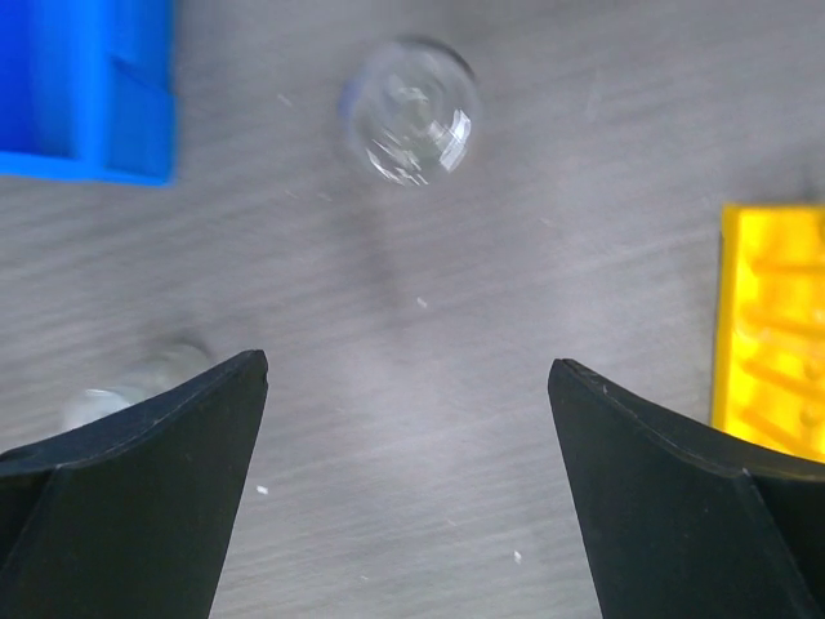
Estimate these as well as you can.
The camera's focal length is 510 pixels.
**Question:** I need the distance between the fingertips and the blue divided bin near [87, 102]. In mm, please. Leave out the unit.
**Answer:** 206

